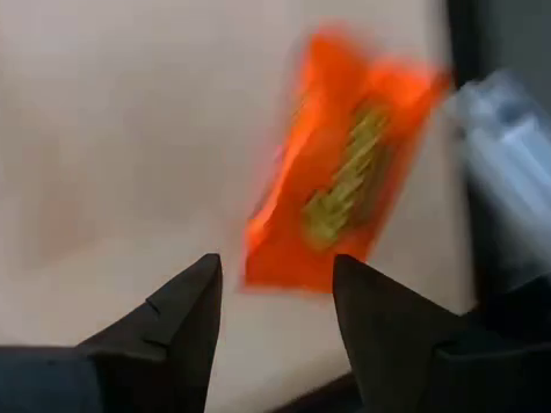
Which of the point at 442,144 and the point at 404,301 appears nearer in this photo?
the point at 404,301

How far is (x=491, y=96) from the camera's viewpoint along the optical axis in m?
0.145

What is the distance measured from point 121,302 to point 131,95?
0.072m

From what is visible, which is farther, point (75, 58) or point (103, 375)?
point (75, 58)

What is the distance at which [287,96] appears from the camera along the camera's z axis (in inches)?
5.06

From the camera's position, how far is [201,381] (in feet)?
0.252

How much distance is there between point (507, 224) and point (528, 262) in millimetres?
25

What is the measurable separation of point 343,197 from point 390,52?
53 millimetres

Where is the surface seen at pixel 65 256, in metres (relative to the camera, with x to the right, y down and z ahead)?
(-0.071, 0.017, 0.121)

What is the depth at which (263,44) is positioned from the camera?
0.397ft

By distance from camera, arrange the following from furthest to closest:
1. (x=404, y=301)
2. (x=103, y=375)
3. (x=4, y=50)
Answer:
(x=4, y=50) → (x=404, y=301) → (x=103, y=375)

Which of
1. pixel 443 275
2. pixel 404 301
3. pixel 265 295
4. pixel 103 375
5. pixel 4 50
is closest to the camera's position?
pixel 103 375

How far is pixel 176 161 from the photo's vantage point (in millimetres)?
123

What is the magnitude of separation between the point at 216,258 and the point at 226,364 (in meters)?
0.075

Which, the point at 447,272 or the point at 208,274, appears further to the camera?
the point at 447,272

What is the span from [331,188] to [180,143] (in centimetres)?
5.4

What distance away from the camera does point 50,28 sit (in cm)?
10.1

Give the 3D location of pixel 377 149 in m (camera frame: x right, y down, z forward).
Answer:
(0.036, -0.021, 0.138)

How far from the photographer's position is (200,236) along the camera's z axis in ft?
0.440

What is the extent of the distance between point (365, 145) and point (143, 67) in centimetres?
7.9

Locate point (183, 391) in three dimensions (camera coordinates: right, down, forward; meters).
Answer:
(-0.016, 0.031, 0.062)

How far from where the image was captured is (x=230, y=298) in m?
0.146

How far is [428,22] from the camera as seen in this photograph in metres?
0.137
